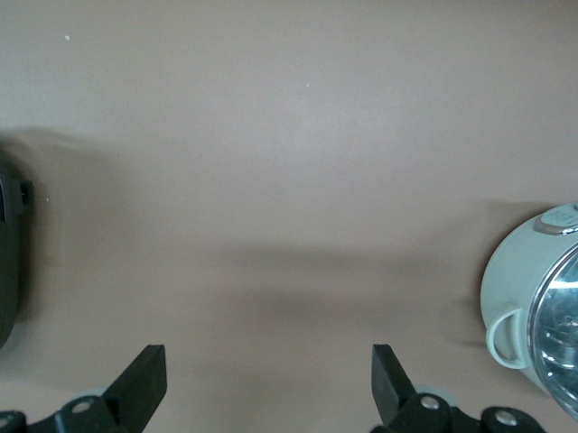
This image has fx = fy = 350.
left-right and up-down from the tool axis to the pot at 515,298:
right by 27.3 cm; down by 5.1 cm
